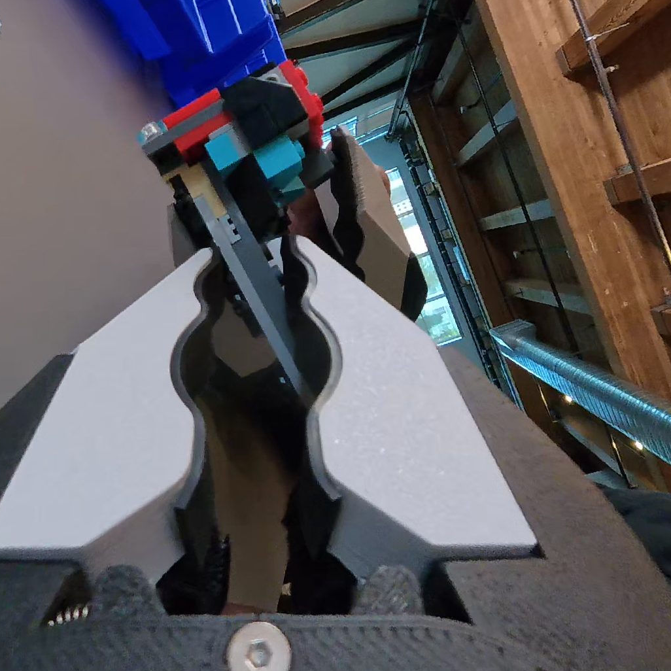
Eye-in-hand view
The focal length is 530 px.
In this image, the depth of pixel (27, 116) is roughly 19.1 cm.
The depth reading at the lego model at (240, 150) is 12.7 cm.
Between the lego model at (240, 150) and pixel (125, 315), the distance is 5.4 cm.
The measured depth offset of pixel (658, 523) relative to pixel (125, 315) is 27.7 cm.
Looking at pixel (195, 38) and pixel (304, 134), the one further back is pixel (195, 38).
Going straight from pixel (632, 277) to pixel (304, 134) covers 560.9 cm.
